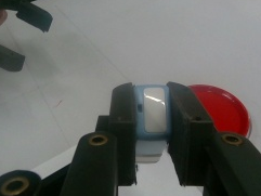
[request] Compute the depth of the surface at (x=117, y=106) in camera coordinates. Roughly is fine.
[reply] about 8 centimetres
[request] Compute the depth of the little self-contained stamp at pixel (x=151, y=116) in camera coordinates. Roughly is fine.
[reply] about 9 centimetres
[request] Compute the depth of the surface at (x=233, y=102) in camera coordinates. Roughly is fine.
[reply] about 22 centimetres
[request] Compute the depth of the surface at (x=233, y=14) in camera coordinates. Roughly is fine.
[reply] about 35 centimetres
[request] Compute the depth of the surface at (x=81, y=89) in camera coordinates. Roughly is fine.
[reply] about 27 centimetres
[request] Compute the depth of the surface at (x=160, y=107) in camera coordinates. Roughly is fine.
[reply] about 9 centimetres
